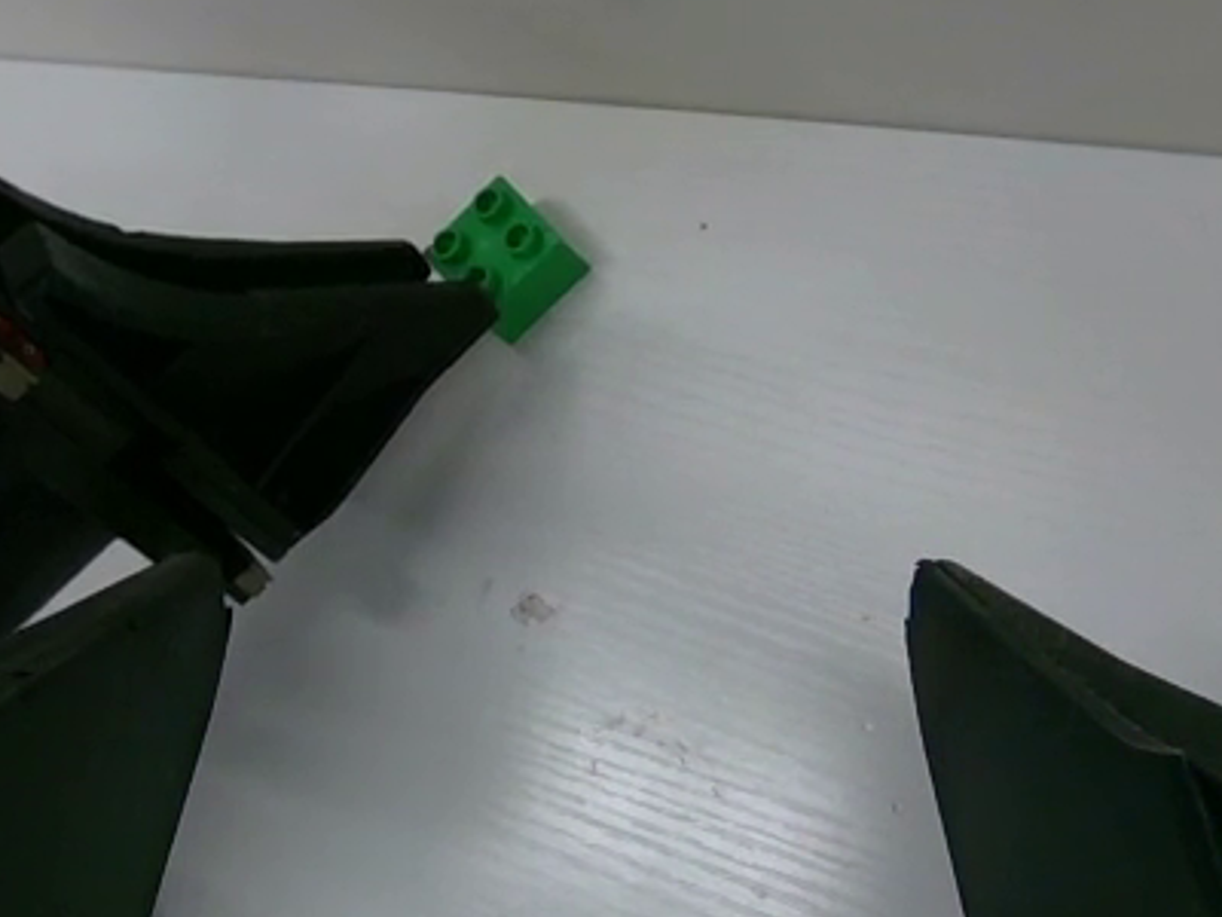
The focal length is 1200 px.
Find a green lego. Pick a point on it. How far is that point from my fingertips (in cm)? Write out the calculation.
Where the fingertips would meet: at (560, 586), depth ≈ 14.9 cm
Green lego: at (502, 249), depth ≈ 32.6 cm
Forward = object depth − fingertip depth = 32.6 − 14.9 = 17.7 cm
Right of the fingertips ≈ -2.3 cm
Down from the fingertips ≈ -6.8 cm
Distance = √(forward² + right² + down²) = √(17.7² + (-2.3)² + (-6.8)²) = 19.1 cm
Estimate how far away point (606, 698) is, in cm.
29.7
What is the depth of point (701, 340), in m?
0.316
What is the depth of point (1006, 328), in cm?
28.2
